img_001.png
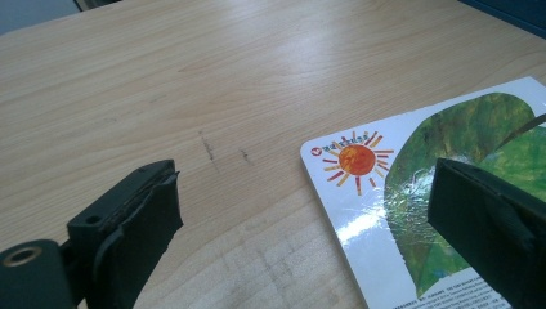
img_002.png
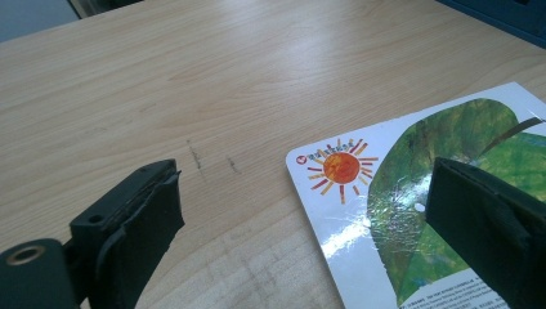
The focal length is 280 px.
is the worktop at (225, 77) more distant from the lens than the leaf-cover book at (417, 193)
yes

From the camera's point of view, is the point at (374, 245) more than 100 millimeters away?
yes

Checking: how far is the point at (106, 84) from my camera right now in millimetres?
259 millimeters or so.

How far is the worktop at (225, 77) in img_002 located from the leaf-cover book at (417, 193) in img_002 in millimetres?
About 181 millimeters, straight-line.

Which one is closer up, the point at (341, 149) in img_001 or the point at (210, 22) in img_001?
That would be the point at (341, 149) in img_001.

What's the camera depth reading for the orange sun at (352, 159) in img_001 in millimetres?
173 millimeters.

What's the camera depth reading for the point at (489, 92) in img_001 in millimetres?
That's 195 millimeters.

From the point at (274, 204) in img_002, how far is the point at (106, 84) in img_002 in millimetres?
It comes to 203 millimeters.

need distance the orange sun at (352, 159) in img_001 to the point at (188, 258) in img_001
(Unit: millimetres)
~112 millimeters

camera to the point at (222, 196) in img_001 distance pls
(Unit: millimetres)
I'd say 176 millimeters.

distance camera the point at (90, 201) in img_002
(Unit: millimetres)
About 184 millimeters.

